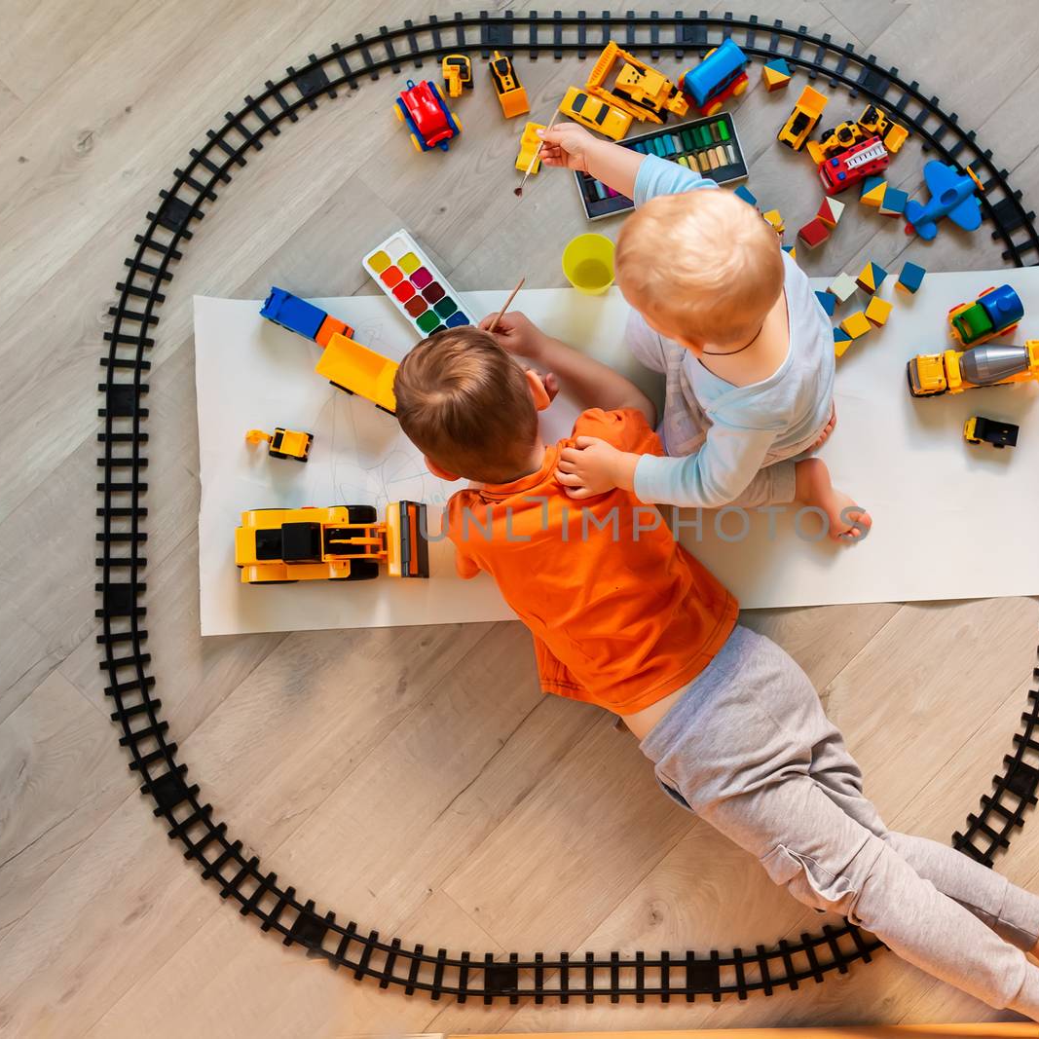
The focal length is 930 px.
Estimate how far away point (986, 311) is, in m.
1.05
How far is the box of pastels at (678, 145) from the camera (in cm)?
110.0
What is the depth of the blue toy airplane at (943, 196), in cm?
109.4
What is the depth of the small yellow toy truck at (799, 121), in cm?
109.4
